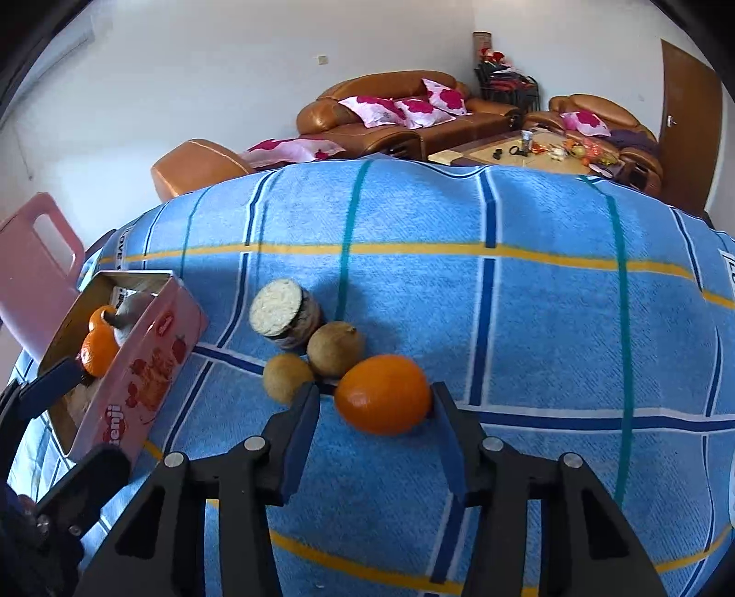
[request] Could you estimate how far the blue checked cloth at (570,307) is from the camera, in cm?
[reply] 11.3cm
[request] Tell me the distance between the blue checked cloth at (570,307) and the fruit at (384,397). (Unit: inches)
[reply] 3.9in
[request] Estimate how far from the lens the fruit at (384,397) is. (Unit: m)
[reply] 0.103m
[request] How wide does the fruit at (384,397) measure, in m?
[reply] 0.036m
